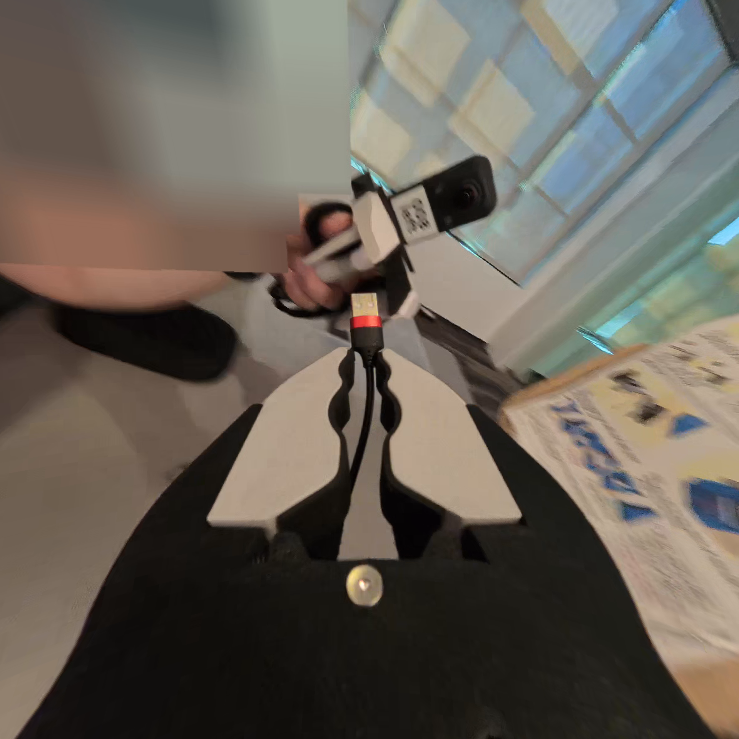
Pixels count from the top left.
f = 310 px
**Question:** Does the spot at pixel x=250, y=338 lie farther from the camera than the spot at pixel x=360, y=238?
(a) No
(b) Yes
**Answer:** (b)

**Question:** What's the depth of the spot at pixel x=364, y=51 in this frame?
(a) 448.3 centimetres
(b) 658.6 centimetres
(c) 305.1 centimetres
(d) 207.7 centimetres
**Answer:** (d)

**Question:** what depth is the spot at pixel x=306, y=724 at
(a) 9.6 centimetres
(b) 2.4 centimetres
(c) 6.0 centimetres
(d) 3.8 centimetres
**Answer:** (d)

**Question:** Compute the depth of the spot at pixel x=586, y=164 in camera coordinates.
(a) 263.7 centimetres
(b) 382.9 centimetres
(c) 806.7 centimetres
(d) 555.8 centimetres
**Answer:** (a)

